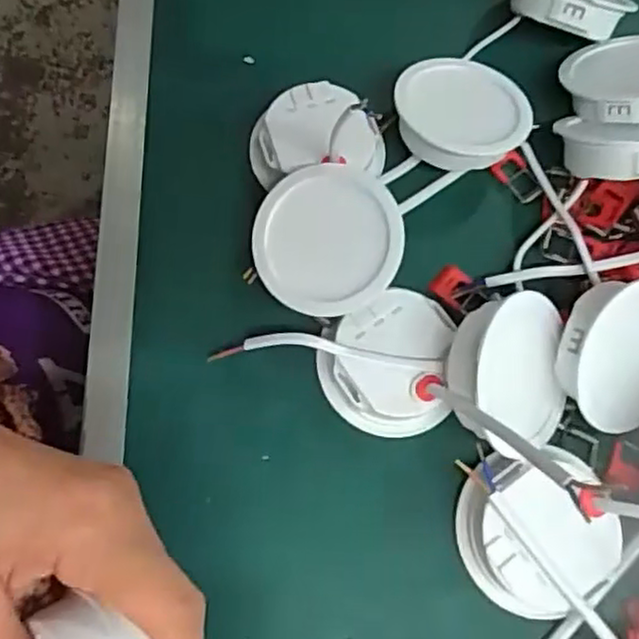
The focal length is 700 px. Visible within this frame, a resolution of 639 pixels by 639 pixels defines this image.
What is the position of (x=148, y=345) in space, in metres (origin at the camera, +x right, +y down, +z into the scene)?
(-0.083, 0.012, 0.345)

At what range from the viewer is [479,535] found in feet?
1.02

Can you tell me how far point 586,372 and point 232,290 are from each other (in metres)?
0.17

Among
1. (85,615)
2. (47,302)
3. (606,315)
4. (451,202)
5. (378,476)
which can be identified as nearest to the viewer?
(85,615)

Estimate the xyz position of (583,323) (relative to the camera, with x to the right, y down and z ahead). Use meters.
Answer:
(0.118, 0.001, 0.313)

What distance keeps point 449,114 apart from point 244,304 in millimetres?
144

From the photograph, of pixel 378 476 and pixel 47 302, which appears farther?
pixel 47 302

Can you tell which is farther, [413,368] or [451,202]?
[451,202]

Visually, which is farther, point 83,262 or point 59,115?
point 59,115

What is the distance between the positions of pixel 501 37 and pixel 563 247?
0.13m

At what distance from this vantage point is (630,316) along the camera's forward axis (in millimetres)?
311

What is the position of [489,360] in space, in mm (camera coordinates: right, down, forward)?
(72, 16, 299)

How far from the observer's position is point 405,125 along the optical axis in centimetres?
35.4

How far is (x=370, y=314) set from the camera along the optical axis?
0.33 metres

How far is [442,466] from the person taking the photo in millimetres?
338

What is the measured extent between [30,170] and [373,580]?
42.80 inches

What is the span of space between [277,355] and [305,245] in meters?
0.06

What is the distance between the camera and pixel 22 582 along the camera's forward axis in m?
0.22

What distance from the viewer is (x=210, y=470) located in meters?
0.33

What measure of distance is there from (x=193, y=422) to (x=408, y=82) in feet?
0.68

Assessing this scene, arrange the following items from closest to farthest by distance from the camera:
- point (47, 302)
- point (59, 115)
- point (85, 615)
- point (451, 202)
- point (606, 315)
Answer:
point (85, 615), point (606, 315), point (451, 202), point (47, 302), point (59, 115)

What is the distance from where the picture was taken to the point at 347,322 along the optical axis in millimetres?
331

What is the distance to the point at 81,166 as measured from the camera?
3.977 feet
